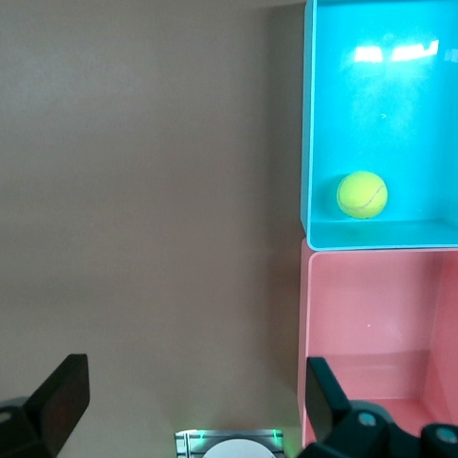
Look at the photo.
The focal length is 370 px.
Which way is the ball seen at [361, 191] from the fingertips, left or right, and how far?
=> I'd say 194 mm right.
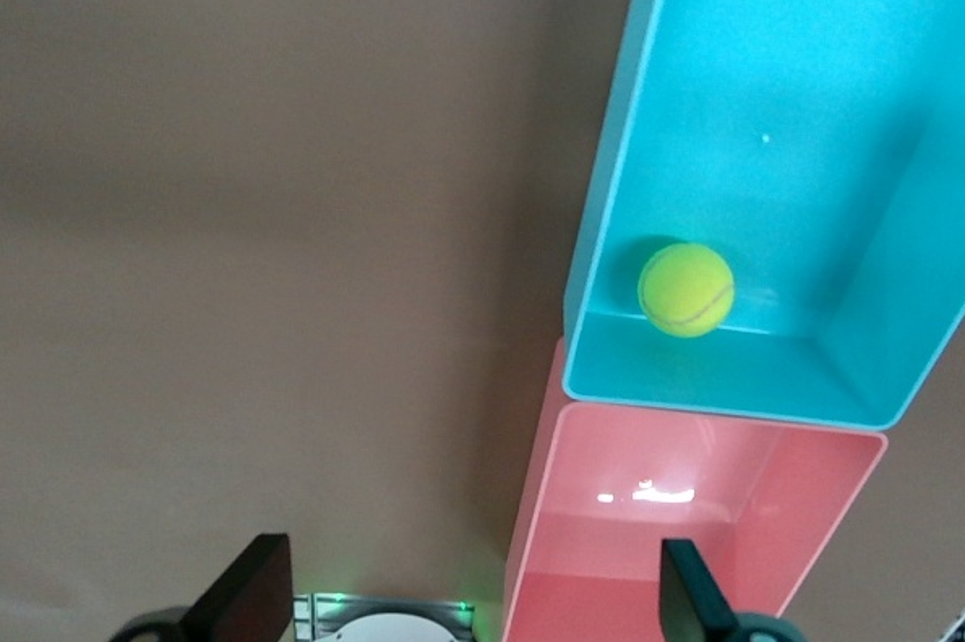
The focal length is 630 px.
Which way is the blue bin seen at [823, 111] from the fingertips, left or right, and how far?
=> I'd say 214 mm right.
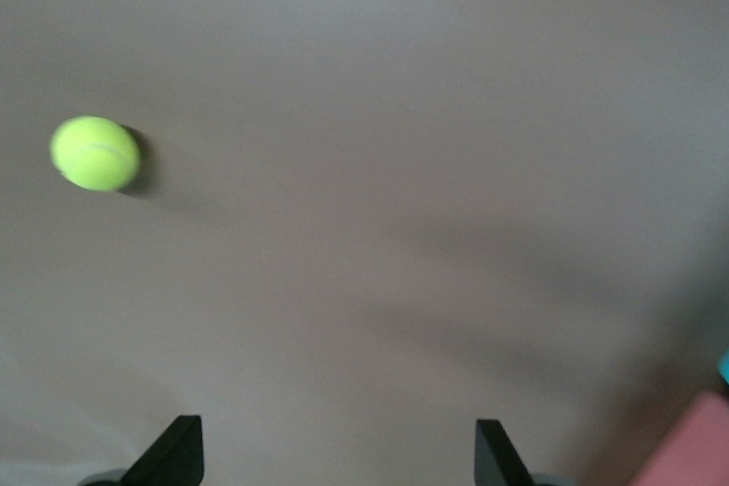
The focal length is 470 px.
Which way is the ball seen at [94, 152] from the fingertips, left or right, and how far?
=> I'd say 222 mm left.
